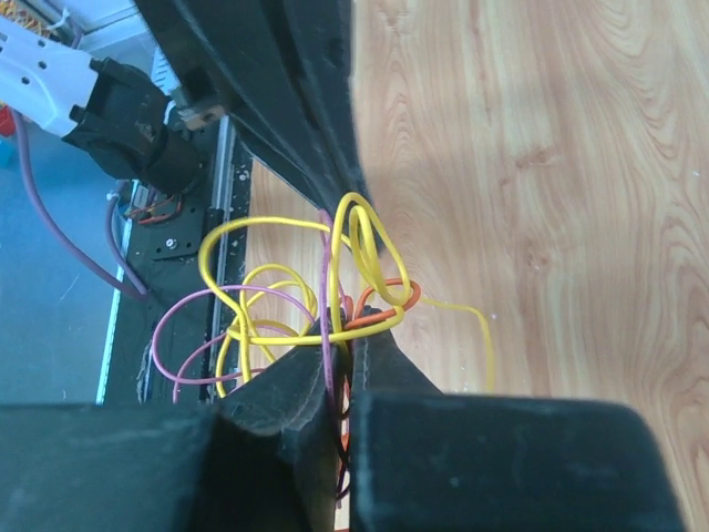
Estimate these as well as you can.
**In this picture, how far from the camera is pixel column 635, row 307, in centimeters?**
33.6cm

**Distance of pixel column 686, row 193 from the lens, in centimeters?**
34.6cm

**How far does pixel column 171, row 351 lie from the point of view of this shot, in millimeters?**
478mm

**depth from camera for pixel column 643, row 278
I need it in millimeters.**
340mm

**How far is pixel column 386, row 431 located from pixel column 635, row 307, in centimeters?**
36.5cm

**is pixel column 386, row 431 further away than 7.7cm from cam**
No

